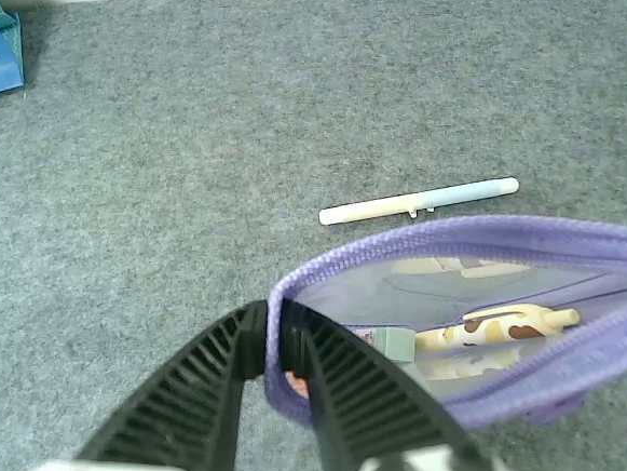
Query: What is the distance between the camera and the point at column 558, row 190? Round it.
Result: about 12 inches
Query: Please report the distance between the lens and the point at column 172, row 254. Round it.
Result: about 12 inches
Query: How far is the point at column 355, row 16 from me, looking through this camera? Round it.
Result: about 15 inches
